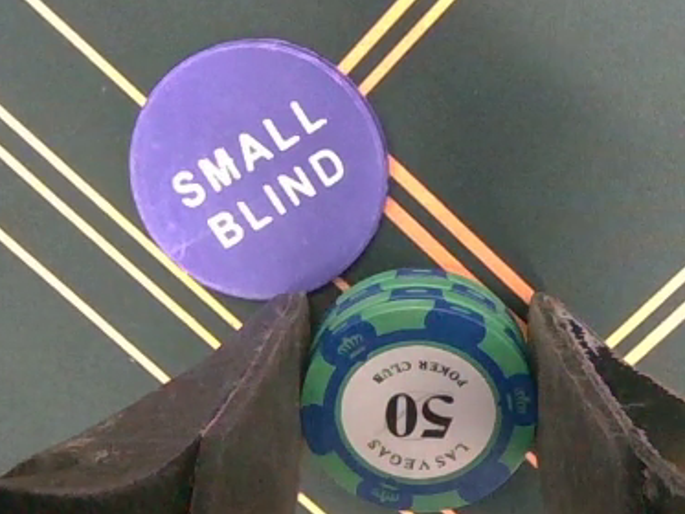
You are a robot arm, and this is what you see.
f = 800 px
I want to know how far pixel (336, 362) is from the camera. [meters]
0.137 meters, roughly.

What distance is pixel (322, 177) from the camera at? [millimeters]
I'd estimate 144 millimeters.

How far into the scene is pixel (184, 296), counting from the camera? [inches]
The camera is 6.3 inches from pixel (184, 296).

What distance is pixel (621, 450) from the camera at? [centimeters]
Close to 7.9 centimeters.

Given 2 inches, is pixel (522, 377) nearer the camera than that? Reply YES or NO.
NO.

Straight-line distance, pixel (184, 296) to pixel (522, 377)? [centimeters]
I'd say 6.7 centimeters.

